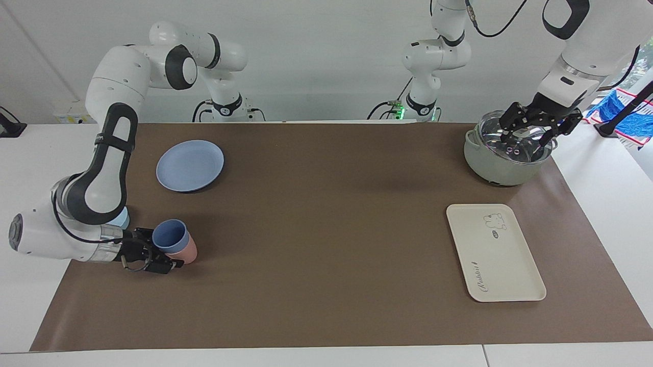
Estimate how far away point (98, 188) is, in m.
0.60
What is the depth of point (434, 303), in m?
0.85
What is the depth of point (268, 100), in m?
1.93
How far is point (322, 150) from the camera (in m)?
1.17
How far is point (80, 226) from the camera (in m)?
0.65
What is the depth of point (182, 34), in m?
0.87
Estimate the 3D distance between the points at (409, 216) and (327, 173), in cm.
31.4
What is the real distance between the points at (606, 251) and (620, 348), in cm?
28.6
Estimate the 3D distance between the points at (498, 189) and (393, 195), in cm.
36.4
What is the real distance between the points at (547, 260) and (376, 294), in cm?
52.9
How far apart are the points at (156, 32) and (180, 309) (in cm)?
74.5
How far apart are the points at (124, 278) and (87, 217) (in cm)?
36.5
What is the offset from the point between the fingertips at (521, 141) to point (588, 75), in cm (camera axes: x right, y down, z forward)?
-0.8, -8.8, -19.8
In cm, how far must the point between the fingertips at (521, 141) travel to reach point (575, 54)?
23.3
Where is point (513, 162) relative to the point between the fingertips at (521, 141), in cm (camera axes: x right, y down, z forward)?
12.4, 3.2, 24.0
